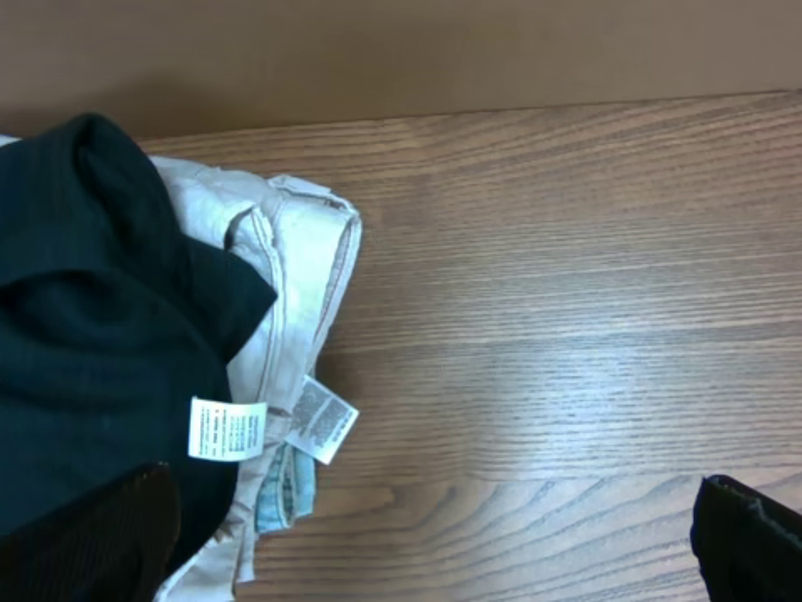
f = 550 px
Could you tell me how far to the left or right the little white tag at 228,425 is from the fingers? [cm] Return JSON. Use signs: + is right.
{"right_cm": -9.2}
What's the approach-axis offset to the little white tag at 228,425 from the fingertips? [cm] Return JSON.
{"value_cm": 11.7}
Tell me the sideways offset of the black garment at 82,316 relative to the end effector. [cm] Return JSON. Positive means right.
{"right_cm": -14.7}
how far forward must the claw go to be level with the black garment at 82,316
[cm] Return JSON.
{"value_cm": 12.6}
